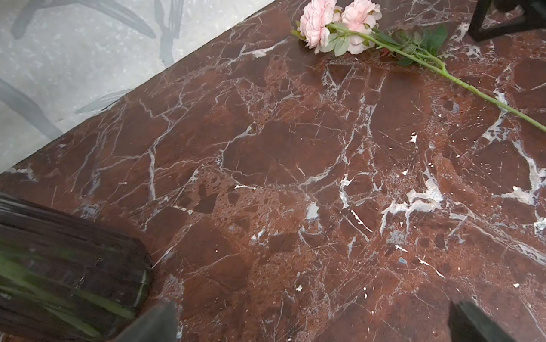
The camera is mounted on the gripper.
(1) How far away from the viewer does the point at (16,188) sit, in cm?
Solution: approximately 45.5 cm
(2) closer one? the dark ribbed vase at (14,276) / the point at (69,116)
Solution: the dark ribbed vase at (14,276)
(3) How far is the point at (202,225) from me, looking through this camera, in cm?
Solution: approximately 35.8 cm
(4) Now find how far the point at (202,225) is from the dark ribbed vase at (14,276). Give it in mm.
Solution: approximately 158 mm
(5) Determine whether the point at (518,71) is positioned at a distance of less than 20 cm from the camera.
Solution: no
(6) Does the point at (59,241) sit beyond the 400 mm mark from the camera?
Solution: no
